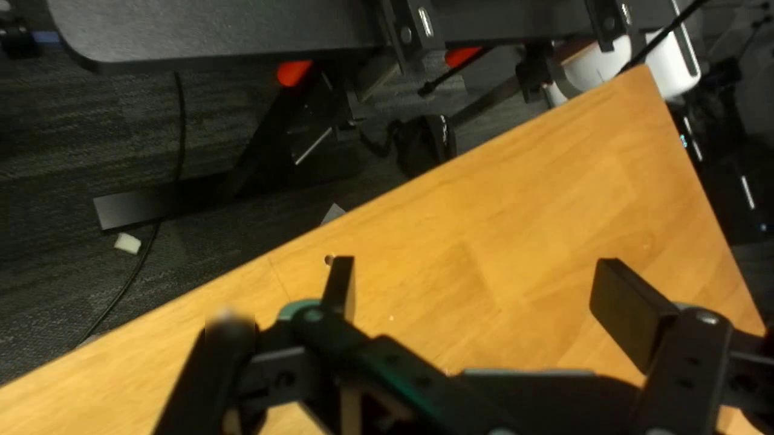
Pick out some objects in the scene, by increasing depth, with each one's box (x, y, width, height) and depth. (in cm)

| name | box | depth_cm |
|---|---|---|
| black desk | [48, 0, 627, 73] | 21.5 |
| white foam block | [114, 233, 27, 22] | 85.8 |
| black cable | [360, 120, 44, 38] | 119.5 |

